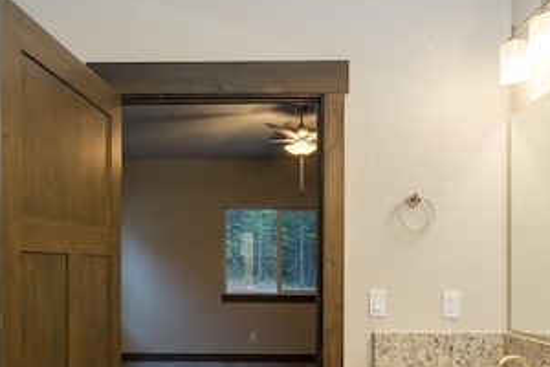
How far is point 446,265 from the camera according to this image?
7.07ft

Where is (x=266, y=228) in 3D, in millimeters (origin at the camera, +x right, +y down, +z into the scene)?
(-138, 642, 6605)

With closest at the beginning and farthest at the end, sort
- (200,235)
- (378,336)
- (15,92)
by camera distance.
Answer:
(15,92) → (378,336) → (200,235)

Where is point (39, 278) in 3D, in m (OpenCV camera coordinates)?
(-0.71, 0.29, 1.37)

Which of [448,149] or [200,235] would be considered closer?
[448,149]

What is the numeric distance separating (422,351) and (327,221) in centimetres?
69

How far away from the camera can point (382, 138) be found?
2200mm

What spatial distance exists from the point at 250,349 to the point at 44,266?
204 inches

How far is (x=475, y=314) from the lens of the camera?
2140 mm

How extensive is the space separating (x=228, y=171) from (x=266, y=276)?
59.4 inches

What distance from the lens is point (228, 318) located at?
6.27 meters

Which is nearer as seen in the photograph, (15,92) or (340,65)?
(15,92)

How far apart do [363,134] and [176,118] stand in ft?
8.99

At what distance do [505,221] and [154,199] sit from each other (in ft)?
16.1

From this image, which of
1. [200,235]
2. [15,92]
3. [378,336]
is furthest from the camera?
[200,235]

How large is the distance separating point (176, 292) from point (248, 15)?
4746 millimetres

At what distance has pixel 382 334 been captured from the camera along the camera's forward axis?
2068mm

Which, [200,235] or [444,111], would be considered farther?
[200,235]

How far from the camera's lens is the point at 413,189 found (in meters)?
2.19

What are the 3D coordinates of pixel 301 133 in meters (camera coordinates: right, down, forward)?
(0.20, -0.40, 4.30)

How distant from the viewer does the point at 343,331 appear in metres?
2.06

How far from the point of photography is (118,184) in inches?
78.4

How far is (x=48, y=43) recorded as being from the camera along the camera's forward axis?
1516 millimetres
